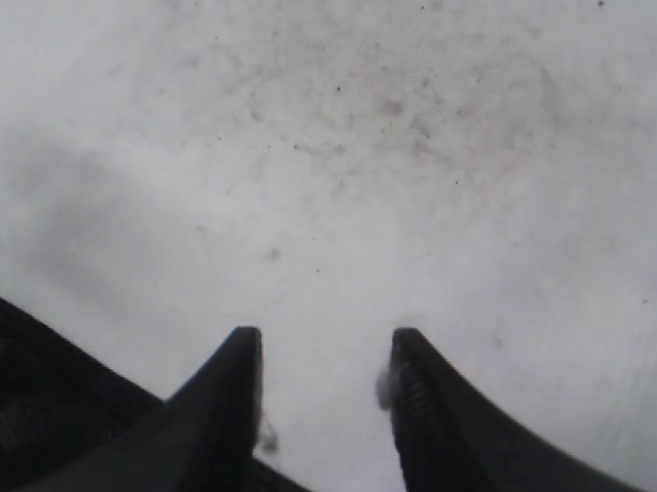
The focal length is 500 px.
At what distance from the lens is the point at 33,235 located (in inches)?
16.23

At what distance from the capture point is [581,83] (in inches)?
13.08

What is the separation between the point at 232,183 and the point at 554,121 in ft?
0.75

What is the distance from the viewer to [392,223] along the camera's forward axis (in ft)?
1.11

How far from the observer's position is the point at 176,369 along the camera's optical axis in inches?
13.70

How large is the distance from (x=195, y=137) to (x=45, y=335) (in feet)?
0.62

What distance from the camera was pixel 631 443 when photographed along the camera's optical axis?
0.867 ft

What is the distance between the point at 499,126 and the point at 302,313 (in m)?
0.18

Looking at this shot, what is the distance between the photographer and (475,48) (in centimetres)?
35.9

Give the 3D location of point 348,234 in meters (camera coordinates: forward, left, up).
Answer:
(0.343, -0.013, -0.007)

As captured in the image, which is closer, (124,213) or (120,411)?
(120,411)

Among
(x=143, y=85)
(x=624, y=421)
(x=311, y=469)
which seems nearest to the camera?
(x=624, y=421)

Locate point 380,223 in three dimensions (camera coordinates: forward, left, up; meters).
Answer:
(0.339, -0.035, 0.000)

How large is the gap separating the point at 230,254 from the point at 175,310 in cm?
5.6

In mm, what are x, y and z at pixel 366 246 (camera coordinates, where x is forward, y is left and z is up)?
(337, -25, -15)

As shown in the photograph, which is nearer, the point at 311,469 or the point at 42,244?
the point at 311,469

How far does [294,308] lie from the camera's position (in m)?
0.34

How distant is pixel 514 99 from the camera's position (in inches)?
13.40

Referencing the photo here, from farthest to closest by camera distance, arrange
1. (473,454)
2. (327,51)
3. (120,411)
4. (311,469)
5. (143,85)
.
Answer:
(143,85) > (327,51) > (120,411) > (311,469) > (473,454)

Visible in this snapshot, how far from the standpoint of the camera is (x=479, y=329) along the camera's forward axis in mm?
303

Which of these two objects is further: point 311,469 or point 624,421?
point 311,469

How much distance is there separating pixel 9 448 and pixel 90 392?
7.2cm

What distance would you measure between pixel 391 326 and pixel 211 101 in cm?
22.7
